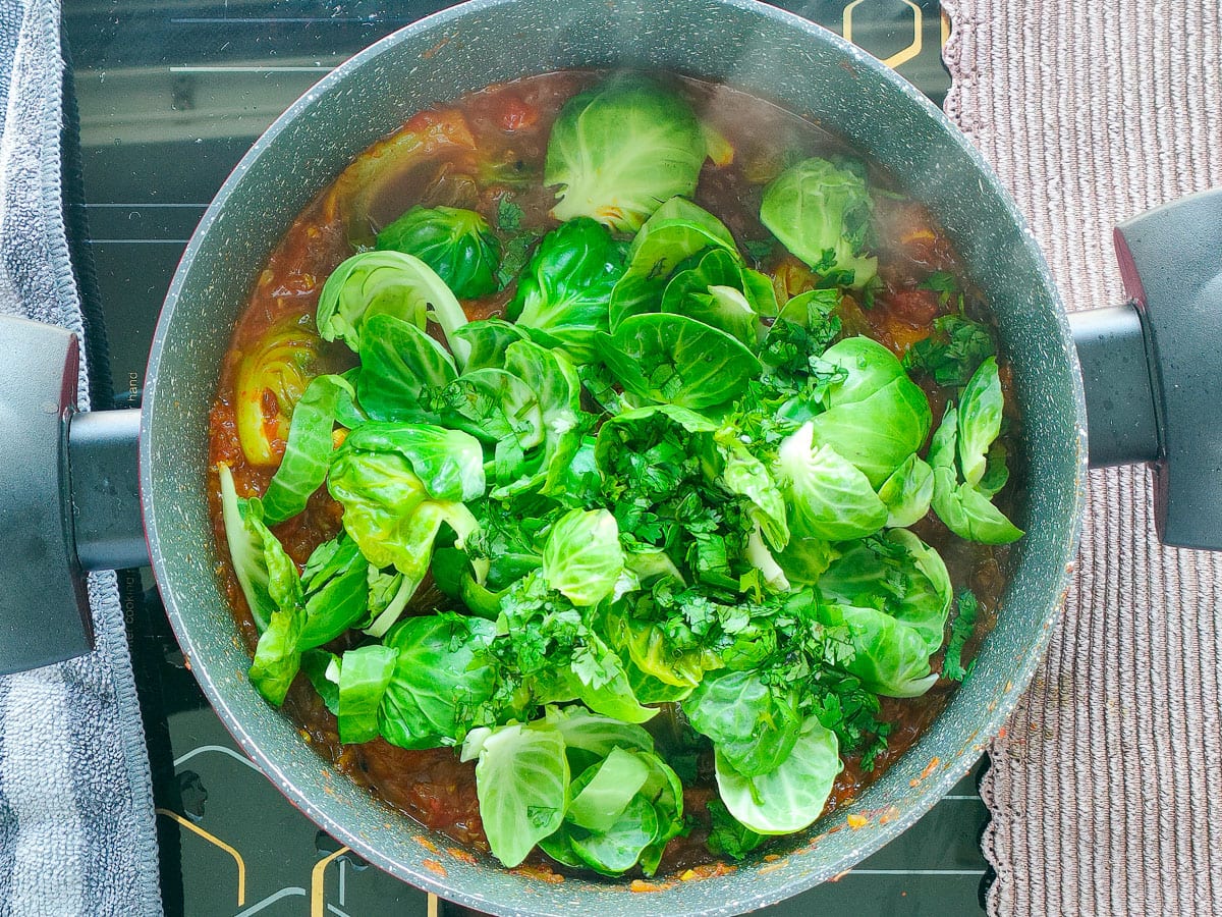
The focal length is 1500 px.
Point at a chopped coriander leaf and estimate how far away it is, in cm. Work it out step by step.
Pixel: (960, 637)
Opposite edges: (952, 680), (970, 589)
Span in the image = √((970 − 952)² + (680 − 589)²) = 93 px
True span ≈ 2.6 cm
Distance from the camera = focal length × true span / span in the image = 1500 × 2.6 / 93 = 41.9 cm
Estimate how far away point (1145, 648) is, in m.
0.451
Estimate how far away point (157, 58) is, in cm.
46.2
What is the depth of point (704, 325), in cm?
40.0
